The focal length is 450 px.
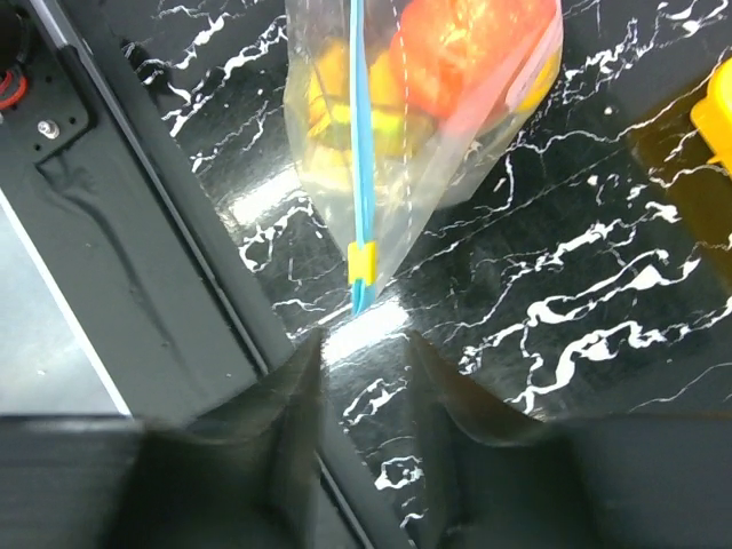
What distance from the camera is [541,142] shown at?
32.0 centimetres

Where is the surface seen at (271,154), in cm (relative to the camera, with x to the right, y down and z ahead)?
(-7.8, -9.8, 35.1)

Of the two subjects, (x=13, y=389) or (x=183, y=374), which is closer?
(x=183, y=374)

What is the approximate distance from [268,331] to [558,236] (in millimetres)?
235

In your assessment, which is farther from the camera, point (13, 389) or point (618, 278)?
point (13, 389)

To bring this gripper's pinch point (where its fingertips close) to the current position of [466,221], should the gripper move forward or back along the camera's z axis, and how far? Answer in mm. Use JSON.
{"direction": "forward", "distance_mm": 183}

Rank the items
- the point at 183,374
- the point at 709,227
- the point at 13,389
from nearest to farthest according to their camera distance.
1. the point at 709,227
2. the point at 183,374
3. the point at 13,389

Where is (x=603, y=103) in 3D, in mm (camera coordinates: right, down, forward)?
(164, -124, 312)

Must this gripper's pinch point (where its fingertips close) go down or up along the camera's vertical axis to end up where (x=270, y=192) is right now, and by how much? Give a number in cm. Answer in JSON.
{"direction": "up", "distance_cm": 8.8}

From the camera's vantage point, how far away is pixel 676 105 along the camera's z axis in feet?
1.00

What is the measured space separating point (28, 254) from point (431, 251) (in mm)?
351

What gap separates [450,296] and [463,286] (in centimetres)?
1.3

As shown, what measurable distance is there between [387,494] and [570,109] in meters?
0.32

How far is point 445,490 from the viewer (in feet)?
0.21

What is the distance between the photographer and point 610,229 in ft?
1.04

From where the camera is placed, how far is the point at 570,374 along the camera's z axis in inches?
12.99

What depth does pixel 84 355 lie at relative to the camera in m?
0.39

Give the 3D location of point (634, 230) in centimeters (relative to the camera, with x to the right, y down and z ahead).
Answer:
(18.7, -3.5, 31.5)

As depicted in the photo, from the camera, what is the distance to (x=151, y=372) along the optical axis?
37.9cm

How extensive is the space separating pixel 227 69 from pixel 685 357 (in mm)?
406

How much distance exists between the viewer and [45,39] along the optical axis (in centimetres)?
36.6

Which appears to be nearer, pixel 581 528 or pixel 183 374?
pixel 581 528

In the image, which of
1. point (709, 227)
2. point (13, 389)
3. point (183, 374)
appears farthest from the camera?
point (13, 389)

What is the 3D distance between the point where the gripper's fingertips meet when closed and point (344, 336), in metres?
0.21

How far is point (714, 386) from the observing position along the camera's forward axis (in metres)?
0.32

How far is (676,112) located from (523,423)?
1.075ft

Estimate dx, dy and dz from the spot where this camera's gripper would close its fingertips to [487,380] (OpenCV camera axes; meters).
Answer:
(0.091, 0.057, 0.190)
